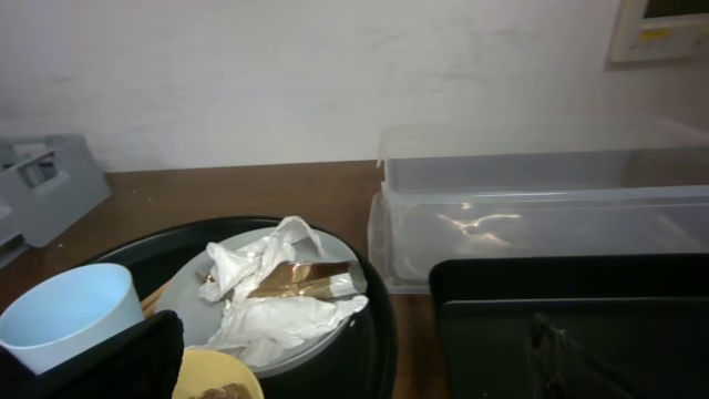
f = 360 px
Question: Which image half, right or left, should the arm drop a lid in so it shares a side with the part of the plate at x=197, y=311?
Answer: Left

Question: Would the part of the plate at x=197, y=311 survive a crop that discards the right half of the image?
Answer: Yes

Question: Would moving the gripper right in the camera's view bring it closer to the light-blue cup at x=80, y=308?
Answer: No

